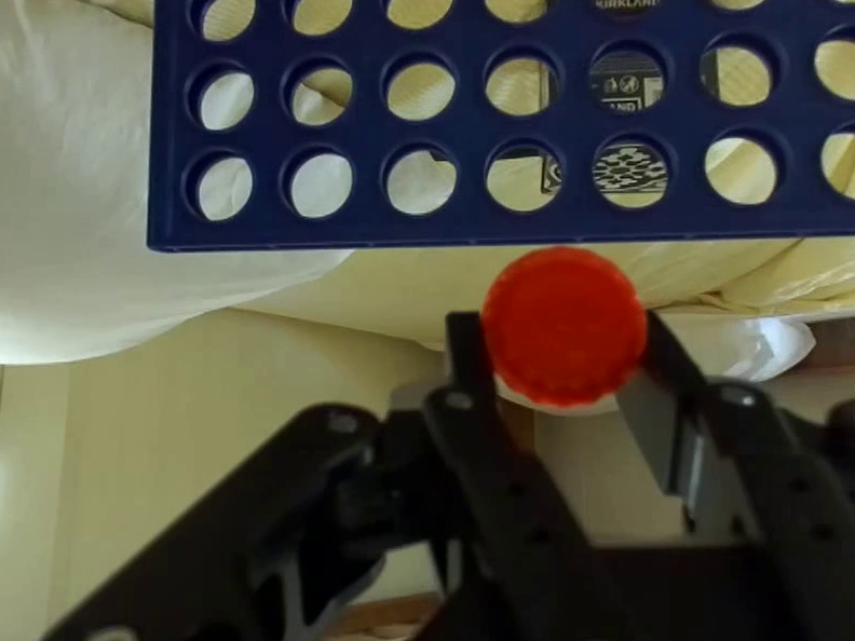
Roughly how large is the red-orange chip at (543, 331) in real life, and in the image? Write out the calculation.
True span ≈ 3.1 cm
Opposite edges: (486, 346), (643, 307)
Span in pixels = √((643 - 486)² + (346 - 307)²) = 162 px
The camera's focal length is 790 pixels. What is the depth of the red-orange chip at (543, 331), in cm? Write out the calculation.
Depth = focal length × true span / span in pixels = 790 × 3.1 / 162 = 15.1 cm
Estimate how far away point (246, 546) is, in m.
0.093
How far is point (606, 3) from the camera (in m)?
0.261
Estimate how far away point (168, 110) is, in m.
0.274
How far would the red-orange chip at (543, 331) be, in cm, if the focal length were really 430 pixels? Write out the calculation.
Depth = focal length × true span / span in pixels = 430 × 3.1 / 162 = 8.2 cm
